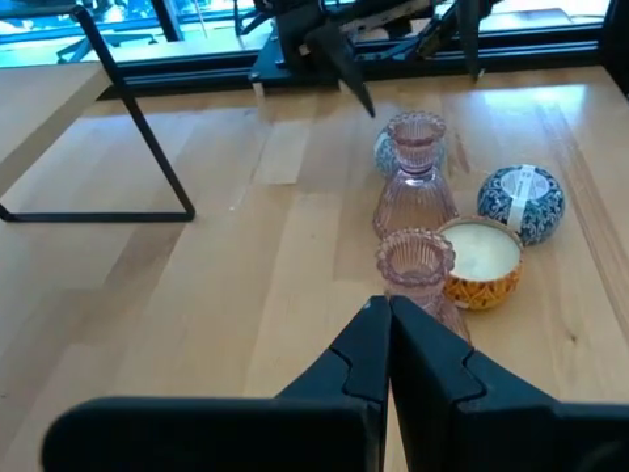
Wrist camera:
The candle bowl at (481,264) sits 26 cm from the camera.
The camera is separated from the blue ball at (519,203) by 29 cm.
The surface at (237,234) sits 37 cm from the camera.
